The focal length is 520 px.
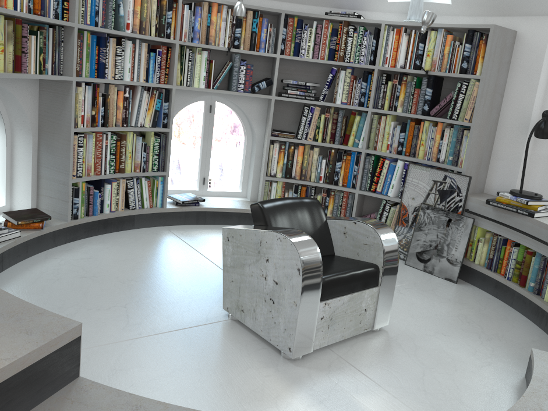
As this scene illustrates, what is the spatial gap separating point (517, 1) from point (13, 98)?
3.91 meters

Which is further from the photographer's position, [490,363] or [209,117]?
[209,117]

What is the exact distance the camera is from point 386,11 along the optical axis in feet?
15.7

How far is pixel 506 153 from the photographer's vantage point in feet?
14.1

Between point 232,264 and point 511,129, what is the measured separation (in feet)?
8.82

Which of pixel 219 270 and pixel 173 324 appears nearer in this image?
pixel 173 324

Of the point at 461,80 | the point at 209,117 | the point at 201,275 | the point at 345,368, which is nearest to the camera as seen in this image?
the point at 345,368

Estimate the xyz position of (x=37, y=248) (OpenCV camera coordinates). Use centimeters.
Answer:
(-172, 31, 377)

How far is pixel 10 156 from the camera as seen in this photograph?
13.2ft

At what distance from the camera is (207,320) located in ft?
10.2

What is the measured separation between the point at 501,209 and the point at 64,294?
3.18m

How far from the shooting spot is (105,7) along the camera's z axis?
388 cm

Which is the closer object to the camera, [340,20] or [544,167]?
[544,167]

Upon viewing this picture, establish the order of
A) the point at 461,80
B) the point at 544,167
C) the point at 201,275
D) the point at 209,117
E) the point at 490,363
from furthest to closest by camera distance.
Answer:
the point at 209,117, the point at 461,80, the point at 544,167, the point at 201,275, the point at 490,363

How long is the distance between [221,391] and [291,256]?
2.40 feet

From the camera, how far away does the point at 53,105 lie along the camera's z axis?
3876 millimetres

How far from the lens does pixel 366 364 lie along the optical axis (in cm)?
283

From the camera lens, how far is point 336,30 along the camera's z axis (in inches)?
183

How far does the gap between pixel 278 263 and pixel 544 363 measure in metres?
1.48

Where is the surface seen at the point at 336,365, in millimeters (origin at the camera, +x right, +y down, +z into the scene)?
(335, 854, 2777)

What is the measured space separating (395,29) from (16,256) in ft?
11.6

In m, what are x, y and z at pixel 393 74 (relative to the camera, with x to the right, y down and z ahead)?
(1.13, -1.24, 4.85)

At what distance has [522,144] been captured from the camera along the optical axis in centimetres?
418
